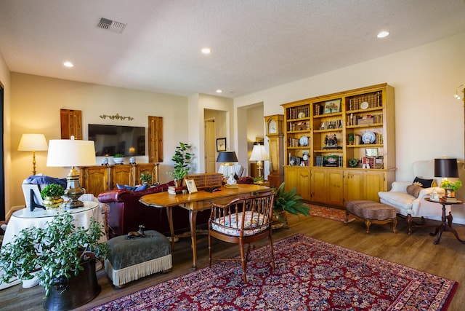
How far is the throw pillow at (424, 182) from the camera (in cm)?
382.0
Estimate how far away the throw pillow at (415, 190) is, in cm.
371.5
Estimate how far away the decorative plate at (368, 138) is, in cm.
471.9
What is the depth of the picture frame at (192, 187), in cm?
276.5
